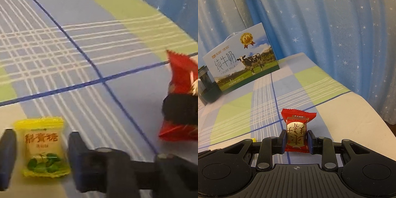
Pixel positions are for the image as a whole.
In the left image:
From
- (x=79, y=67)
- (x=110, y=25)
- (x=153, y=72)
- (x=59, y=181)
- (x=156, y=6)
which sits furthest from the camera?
(x=156, y=6)

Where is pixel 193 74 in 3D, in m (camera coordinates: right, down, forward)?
(0.064, -0.015, 0.185)

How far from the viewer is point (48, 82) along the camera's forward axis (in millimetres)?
214

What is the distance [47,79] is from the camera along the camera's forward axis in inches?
8.46

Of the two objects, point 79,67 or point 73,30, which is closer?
point 79,67

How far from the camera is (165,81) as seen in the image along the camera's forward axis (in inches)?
10.12

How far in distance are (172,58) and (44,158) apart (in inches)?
4.27

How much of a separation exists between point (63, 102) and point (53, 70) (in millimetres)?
34

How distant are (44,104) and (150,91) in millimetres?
94

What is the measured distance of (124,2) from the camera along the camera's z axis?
1.152 feet

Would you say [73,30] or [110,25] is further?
[110,25]

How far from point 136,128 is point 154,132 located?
15 millimetres

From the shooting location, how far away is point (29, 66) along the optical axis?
219mm

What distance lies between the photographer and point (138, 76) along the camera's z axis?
25.1cm

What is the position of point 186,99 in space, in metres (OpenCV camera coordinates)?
(0.054, 0.001, 0.171)

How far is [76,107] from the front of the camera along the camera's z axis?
20.5 cm

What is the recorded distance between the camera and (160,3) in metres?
0.735
